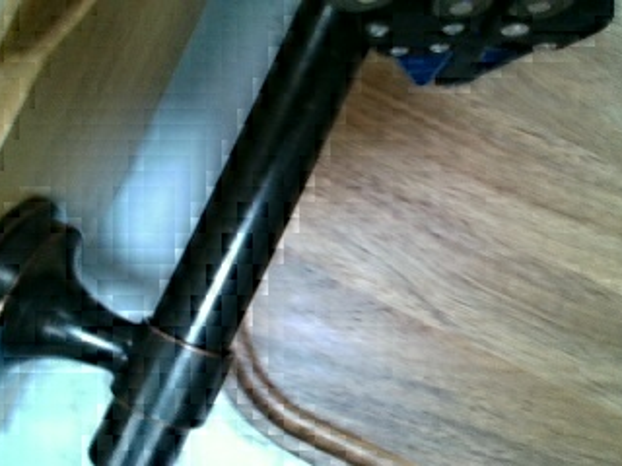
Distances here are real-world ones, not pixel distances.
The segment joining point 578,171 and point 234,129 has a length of 0.13 m.
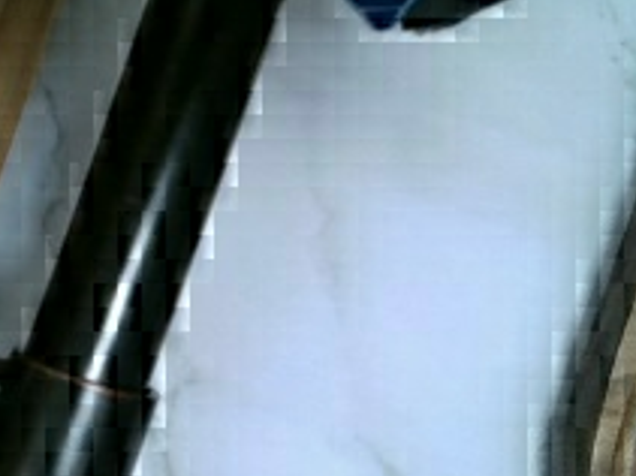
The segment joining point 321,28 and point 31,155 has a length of 0.08 m.
